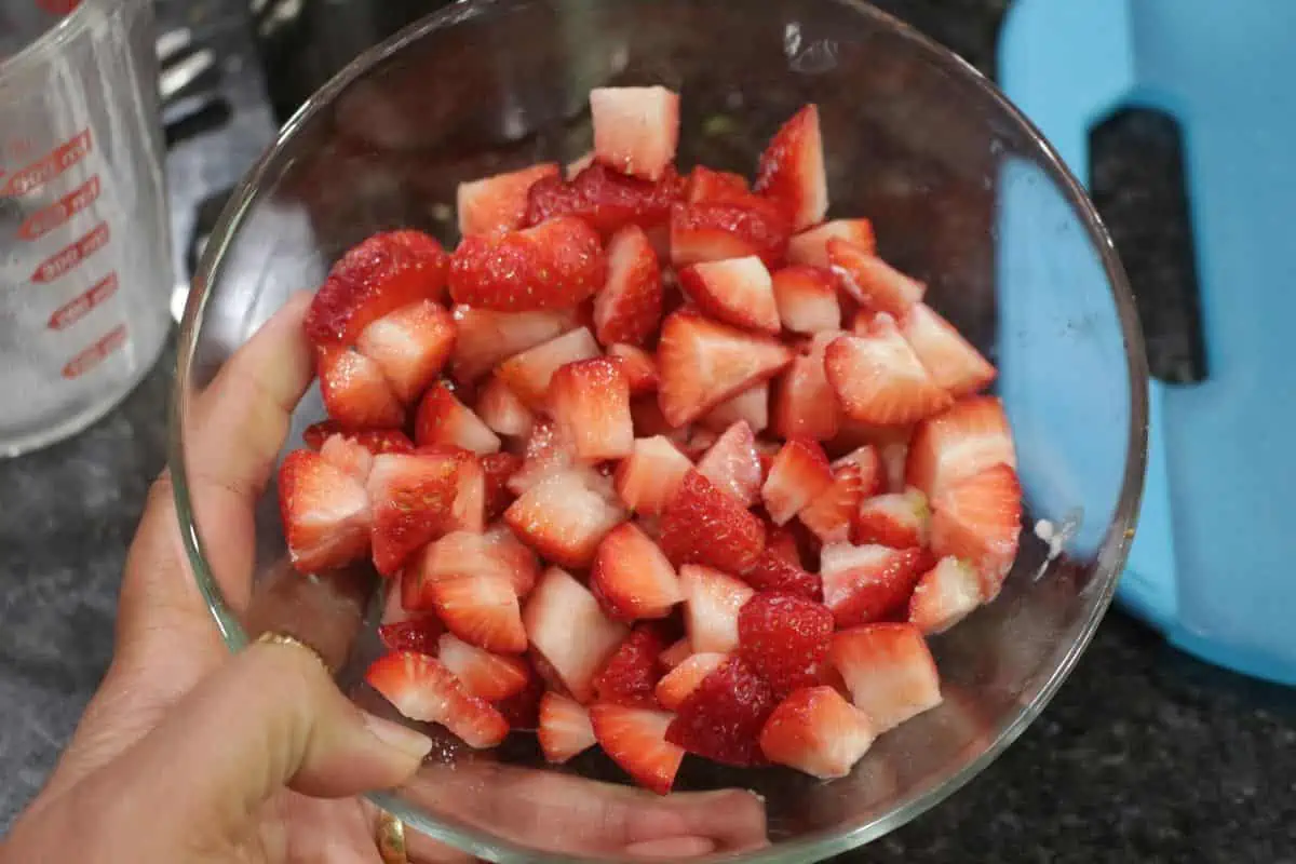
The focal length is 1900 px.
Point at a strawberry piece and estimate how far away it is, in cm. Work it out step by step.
Location: (529, 267)
Opposite edges: (448, 279), (604, 257)
Span in the image = √((604 − 448)² + (279 − 257)²) = 158 px
True span ≈ 3.2 cm
Distance = focal length × true span / span in the image = 1900 × 3.2 / 158 = 38.5 cm
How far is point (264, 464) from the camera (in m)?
0.378
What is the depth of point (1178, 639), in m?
0.426
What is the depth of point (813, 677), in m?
0.360
